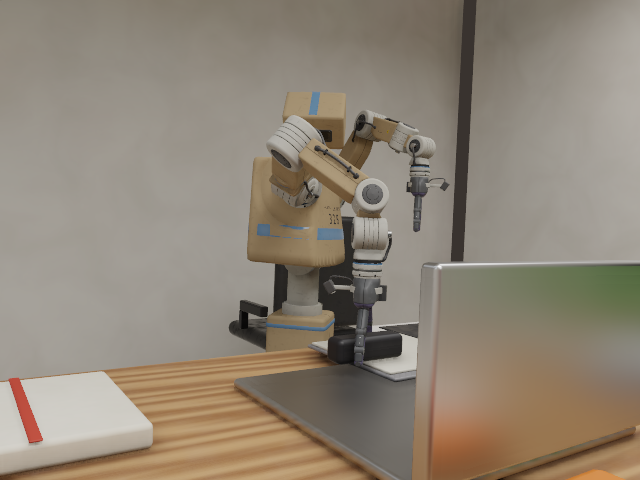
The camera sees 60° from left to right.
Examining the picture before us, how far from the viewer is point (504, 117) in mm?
3819

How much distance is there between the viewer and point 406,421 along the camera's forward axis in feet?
2.666

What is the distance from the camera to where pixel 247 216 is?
10.976ft

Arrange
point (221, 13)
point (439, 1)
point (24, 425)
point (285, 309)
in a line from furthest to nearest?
point (439, 1)
point (221, 13)
point (285, 309)
point (24, 425)

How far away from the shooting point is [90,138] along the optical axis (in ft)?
9.316

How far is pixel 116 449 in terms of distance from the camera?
27.38 inches

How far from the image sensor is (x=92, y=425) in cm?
70.4

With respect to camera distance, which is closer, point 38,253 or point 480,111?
point 38,253

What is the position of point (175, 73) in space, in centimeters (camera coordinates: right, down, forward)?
(-79.2, -91.2, 306.2)

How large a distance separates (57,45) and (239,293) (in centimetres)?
162.3

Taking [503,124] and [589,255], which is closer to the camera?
[589,255]

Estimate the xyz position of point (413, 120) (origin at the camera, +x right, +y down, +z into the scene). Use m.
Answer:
(0.675, -0.862, 4.031)

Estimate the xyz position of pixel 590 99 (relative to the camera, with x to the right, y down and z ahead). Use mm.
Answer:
(1600, -831, 3305)

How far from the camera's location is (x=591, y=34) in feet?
10.847

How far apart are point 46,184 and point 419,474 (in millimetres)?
2637

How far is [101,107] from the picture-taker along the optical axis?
286.1 centimetres

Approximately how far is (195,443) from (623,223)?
10.008 feet

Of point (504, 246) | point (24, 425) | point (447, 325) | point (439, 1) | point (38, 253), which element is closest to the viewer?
point (447, 325)

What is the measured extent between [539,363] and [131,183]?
104.17 inches

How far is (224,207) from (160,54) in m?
0.900

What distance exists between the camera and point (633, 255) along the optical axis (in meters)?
3.083

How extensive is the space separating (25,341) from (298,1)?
247.6 cm

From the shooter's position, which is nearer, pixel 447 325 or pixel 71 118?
pixel 447 325
